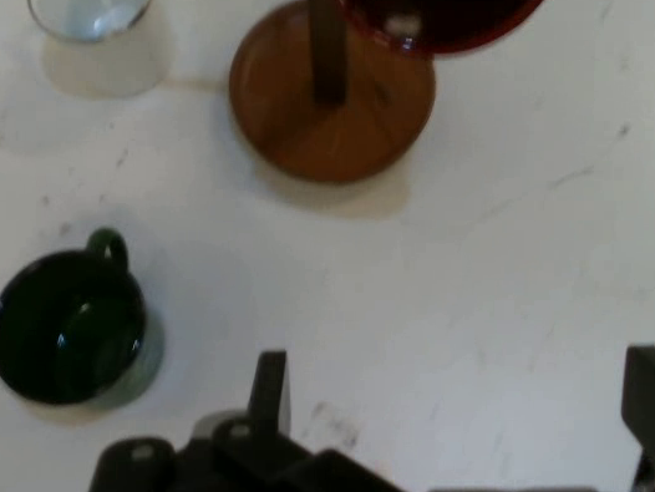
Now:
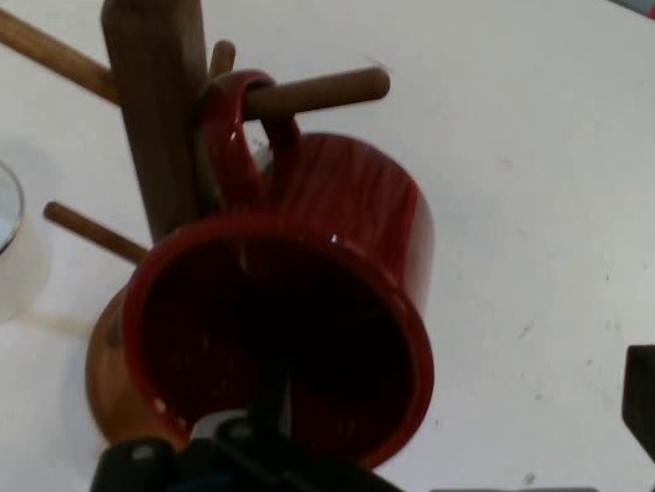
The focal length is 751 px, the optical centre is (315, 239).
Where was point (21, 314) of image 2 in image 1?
[162, 81]
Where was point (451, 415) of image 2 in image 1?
[547, 98]
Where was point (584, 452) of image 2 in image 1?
out of view
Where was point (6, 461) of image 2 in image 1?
[183, 192]
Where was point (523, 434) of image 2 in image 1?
[613, 102]
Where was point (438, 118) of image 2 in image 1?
out of view
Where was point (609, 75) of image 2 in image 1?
out of view
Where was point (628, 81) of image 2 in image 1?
out of view
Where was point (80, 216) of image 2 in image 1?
out of view
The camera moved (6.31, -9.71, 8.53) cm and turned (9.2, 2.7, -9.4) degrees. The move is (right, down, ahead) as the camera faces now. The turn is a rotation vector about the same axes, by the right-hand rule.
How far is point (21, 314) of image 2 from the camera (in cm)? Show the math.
Same point in image 1: (162, 81)
Lens distortion: small
With the camera's turn undone = (162, 81) rotated by (-9.2, -2.7, 9.4) degrees = (147, 177)
Shift in y = 177 - 314 = -137 px
Pixels from centre = 177 - 239 = -62 px
Depth = (focal length * move down - pixels from centre * move ahead) / shift = (751 * (-9.71) - (-62) * 8.53) / (-137) = (-7292.21 - (-528.86)) / (-137) = -6763.35 / (-137) = 49.4 cm
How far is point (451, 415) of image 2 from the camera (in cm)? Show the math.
Same point in image 1: (547, 98)
Lens distortion: small
With the camera's turn undone = (547, 98) rotated by (-9.2, -2.7, 9.4) degrees = (516, 256)
Shift in y = 256 - 415 = -159 px
Pixels from centre = 256 - 239 = 17 px
Depth = (focal length * move down - pixels from centre * move ahead) / shift = (751 * (-9.71) - 17 * 8.53) / (-159) = (-7292.21 - 145.01) / (-159) = -7437.22 / (-159) = 46.8 cm
